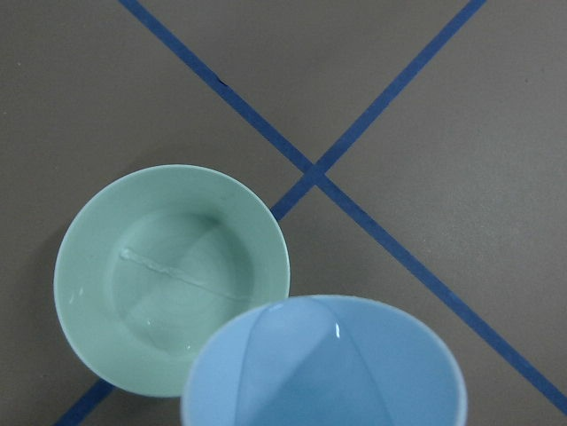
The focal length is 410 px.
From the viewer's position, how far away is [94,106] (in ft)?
0.90

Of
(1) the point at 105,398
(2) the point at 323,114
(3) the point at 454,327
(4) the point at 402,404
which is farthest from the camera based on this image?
(2) the point at 323,114

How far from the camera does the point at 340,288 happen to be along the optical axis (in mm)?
266

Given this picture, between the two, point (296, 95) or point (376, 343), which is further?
point (296, 95)

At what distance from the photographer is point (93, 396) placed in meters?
0.23

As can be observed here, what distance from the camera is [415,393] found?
0.19 meters

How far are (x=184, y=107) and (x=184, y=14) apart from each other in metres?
0.08

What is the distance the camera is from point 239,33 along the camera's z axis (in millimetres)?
304

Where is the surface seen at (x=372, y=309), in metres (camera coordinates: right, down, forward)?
(0.041, 0.045, 0.189)

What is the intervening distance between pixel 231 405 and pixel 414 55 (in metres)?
0.28

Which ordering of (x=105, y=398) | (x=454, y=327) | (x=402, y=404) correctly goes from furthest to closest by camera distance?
1. (x=454, y=327)
2. (x=105, y=398)
3. (x=402, y=404)

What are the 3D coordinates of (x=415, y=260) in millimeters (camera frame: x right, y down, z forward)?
(90, 33, 277)

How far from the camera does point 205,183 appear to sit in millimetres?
233

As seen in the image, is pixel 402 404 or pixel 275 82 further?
pixel 275 82

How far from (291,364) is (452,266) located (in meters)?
0.15

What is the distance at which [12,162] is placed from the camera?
0.26 m

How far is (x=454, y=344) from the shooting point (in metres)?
0.27

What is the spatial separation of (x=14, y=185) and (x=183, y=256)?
0.12m

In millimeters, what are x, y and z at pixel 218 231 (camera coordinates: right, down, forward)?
(-41, 12, 256)

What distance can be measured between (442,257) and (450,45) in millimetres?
172

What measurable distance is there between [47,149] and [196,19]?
139 mm

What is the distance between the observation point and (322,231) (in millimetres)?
274
